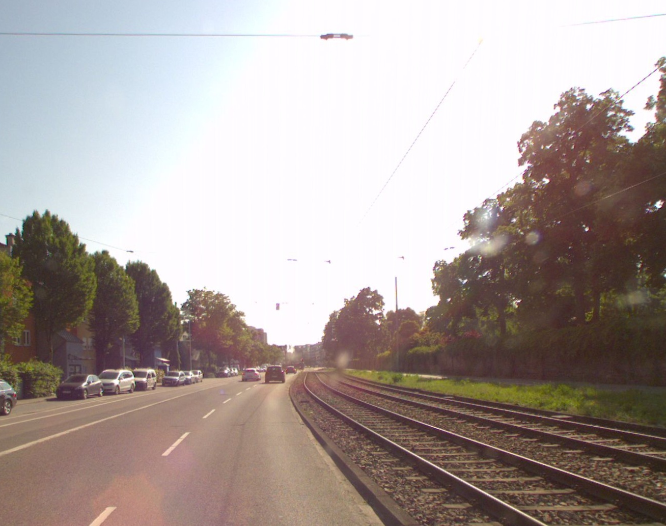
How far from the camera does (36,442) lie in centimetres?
878

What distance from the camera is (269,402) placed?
1971 cm

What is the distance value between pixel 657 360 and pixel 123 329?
1464 inches

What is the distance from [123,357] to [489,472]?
46.7 metres

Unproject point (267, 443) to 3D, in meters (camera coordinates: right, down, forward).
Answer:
(-1.27, 3.39, 9.01)

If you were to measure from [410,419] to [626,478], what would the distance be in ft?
20.7

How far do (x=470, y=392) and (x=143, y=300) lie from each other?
4183cm

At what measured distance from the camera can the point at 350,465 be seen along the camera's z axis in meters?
6.81

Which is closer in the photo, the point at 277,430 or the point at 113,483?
the point at 113,483

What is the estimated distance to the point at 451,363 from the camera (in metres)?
45.3

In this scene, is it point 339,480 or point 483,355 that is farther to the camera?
point 483,355

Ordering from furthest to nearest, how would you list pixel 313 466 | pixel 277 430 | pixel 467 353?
1. pixel 467 353
2. pixel 277 430
3. pixel 313 466

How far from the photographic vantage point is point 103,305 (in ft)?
131

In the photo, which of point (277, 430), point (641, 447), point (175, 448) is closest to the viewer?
point (175, 448)

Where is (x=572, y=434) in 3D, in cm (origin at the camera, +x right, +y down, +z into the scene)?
(476, 351, 1071)

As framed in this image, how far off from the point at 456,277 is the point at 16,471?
42.3 metres

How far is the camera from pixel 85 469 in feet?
21.3

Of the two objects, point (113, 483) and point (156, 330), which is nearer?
point (113, 483)

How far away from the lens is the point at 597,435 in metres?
10.4

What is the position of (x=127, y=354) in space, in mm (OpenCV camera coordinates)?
(-21557, 9057, 48063)

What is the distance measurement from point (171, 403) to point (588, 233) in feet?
88.7

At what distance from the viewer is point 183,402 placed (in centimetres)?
2032

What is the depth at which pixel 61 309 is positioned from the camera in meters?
30.8
